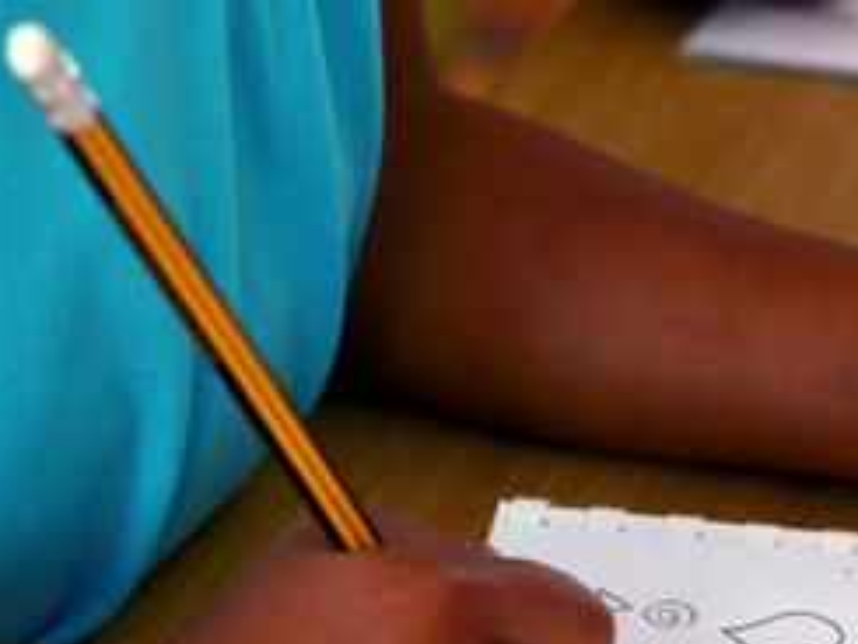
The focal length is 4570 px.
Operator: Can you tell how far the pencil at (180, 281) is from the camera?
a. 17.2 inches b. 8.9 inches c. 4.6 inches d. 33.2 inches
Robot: d
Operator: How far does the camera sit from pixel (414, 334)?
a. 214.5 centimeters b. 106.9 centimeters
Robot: b
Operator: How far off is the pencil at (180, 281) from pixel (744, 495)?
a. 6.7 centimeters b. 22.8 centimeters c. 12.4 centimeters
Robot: b
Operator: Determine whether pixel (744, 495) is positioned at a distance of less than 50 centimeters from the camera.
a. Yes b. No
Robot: b
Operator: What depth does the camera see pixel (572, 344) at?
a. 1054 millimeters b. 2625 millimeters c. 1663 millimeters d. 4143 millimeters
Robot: a
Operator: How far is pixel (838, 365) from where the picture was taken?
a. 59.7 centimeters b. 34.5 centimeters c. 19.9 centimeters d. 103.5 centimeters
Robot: d
